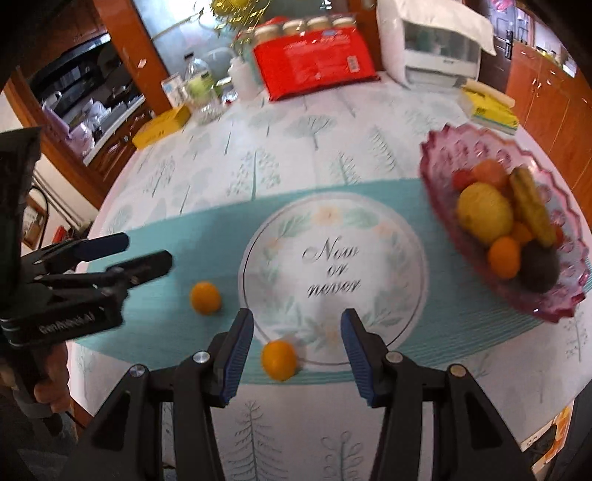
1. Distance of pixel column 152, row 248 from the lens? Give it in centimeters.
30.6 cm
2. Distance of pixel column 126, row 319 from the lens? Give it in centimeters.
25.5 cm
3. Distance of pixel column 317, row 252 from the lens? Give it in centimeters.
24.6 cm
